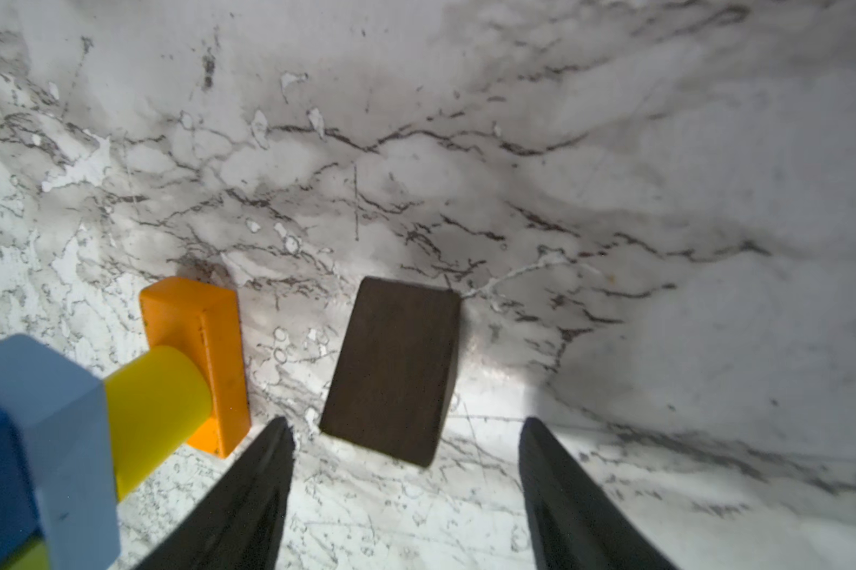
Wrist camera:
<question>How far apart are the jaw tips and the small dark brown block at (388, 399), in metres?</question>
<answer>0.014m</answer>
